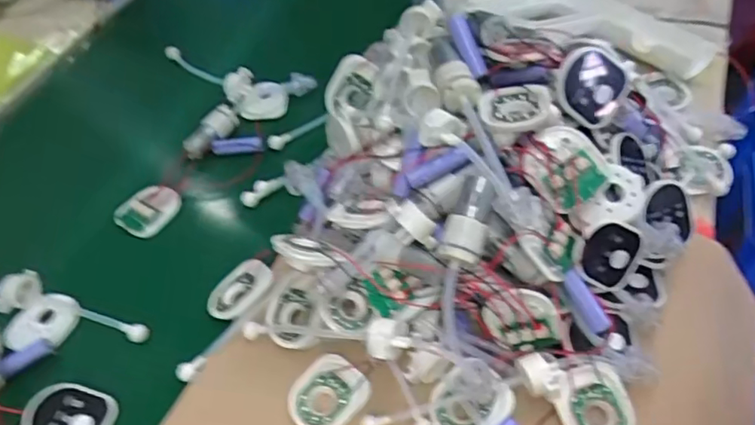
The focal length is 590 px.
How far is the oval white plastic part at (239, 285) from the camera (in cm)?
49.7
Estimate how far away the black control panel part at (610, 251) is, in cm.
42.2
